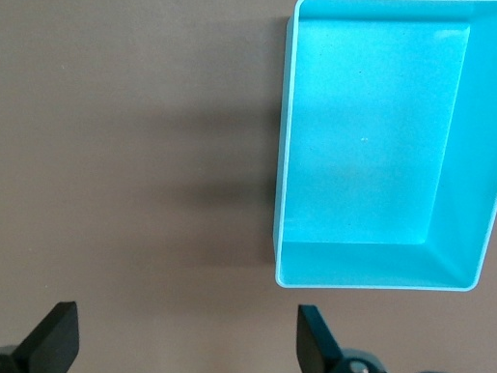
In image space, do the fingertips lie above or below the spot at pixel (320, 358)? above
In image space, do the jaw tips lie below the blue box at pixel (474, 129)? yes
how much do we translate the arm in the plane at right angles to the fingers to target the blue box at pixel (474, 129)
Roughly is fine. 32 centimeters to the right, then 9 centimeters up
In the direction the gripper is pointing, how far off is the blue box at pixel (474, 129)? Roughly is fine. 29 centimeters
